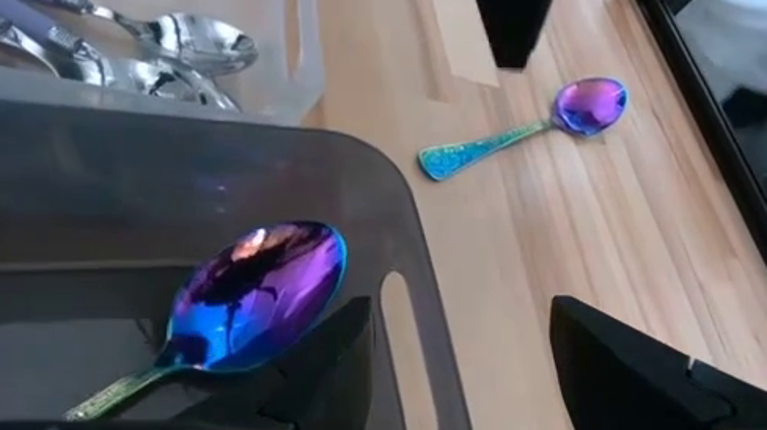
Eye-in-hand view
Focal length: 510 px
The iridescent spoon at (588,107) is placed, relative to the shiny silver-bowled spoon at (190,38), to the right in this shot.
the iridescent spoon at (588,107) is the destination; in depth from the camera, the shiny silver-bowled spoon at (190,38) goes farther
